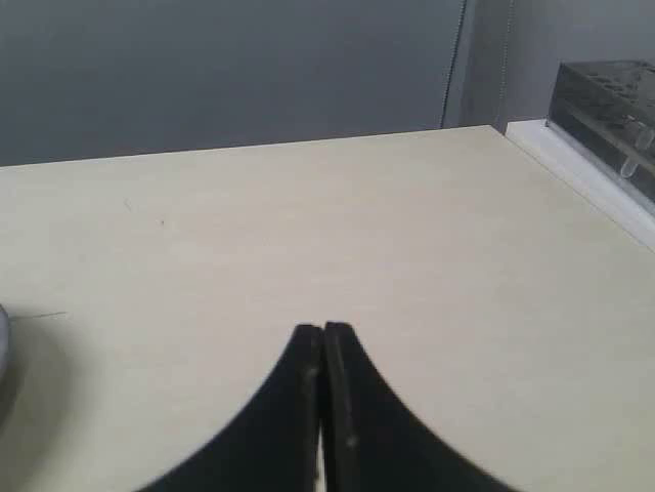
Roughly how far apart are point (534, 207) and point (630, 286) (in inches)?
5.14

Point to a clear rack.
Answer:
[609, 103]

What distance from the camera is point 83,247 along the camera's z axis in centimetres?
47.3

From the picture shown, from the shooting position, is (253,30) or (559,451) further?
(253,30)

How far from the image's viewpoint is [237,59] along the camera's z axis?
2.765 ft

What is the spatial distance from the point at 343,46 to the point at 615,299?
630mm

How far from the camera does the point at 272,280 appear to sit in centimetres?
43.0

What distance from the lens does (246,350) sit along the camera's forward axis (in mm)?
365

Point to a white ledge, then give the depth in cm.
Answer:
[583, 174], 56.0 cm

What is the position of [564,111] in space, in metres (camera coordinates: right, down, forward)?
(0.295, -0.140, 0.631)

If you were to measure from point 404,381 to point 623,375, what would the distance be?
14.8 centimetres

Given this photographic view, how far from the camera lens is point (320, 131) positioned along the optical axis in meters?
0.954

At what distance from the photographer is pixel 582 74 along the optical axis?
0.602 m

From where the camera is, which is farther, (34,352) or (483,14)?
(483,14)

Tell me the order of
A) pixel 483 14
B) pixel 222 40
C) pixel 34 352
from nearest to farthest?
pixel 34 352
pixel 222 40
pixel 483 14

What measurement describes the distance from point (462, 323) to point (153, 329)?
0.235 metres

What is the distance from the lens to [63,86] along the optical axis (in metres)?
0.798

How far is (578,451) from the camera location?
0.978ft

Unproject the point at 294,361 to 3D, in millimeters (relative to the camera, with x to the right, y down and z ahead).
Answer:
(-6, 26, 95)
